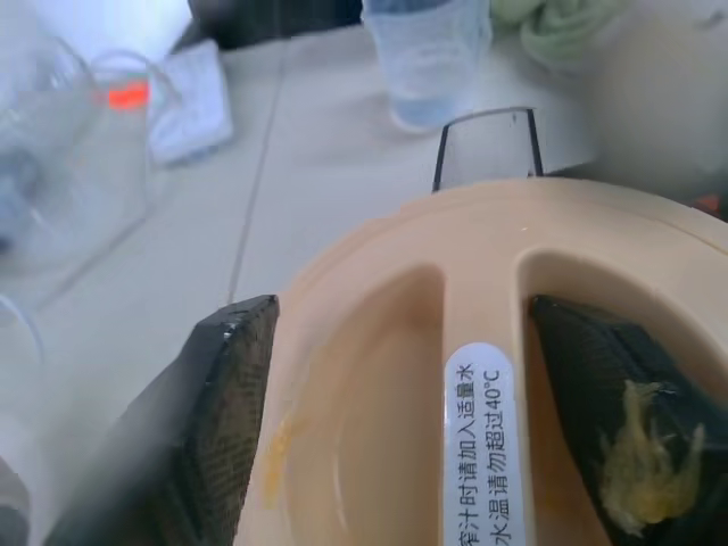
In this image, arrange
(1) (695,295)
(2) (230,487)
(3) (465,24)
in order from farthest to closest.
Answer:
1. (3) (465,24)
2. (1) (695,295)
3. (2) (230,487)

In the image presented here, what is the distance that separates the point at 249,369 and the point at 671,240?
0.097 m

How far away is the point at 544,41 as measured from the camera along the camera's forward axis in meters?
0.407

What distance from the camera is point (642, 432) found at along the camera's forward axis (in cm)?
6.3

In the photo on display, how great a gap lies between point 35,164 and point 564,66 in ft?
1.601

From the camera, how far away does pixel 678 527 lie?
0.188 ft

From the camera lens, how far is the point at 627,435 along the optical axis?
2.59 inches

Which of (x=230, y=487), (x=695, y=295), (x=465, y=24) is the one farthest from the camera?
(x=465, y=24)

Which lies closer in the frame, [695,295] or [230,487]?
[230,487]

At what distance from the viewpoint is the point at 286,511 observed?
9.9 centimetres

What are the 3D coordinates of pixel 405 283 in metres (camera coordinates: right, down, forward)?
(0.010, 0.002, 0.114)

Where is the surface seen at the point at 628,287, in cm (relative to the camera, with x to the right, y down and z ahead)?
(5.8, 0.3, 9.9)

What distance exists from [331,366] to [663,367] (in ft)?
0.239

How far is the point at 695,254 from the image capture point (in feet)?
0.323

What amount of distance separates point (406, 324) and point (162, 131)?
441 mm

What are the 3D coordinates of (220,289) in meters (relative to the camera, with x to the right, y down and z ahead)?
(-0.115, 0.011, 0.360)

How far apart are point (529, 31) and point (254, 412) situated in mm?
469

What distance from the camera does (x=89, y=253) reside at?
16.65 inches

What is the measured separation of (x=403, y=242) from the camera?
118 millimetres

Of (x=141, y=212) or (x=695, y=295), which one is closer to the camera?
(x=695, y=295)

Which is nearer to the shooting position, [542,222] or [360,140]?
[542,222]

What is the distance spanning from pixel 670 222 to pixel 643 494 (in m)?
0.069

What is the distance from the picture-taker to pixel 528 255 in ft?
0.347
